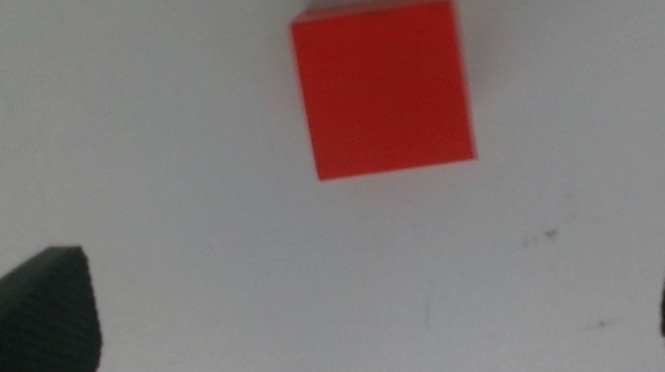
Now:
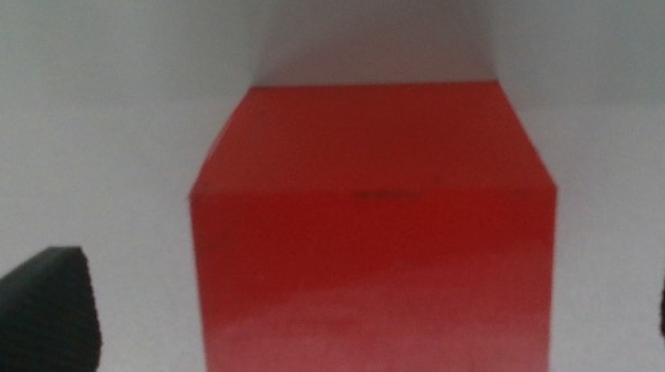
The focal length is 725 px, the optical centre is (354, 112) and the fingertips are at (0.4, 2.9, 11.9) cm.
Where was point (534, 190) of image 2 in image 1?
[442, 2]
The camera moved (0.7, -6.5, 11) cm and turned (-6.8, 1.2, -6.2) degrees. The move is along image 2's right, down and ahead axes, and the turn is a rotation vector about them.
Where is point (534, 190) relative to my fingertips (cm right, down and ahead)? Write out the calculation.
Match in image 1: (442, 2)
Lens distortion: small
Corrected for the turn = (442, 2) rotated by (6.8, -1.2, 6.2) degrees = (445, -78)
Parallax in y = -78 - 190 = -268 px
Pixels from centre = -78 - 112 = -190 px
Depth = (focal length * move down - pixels from centre * move ahead) / parallax = (725 * (-6.5) - (-190) * 11) / (-268) = (-4712.5 - (-2090)) / (-268) = -2622.5 / (-268) = 9.8 cm
Right of the camera = (x - centre x) * depth / focal length = (534 - 354) * 9.8 / 725 = 2.4 cm
Down from the camera = (y - centre y) * depth / focal length = (190 - 112) * 9.8 / 725 = 1.1 cm
Offset = (right, down, depth) - fingertips = (2.4, 1.1, 9.8) - (0.4, 2.9, 11.9) = (2.0, -1.8, -2.1) cm
Between the fingers? no
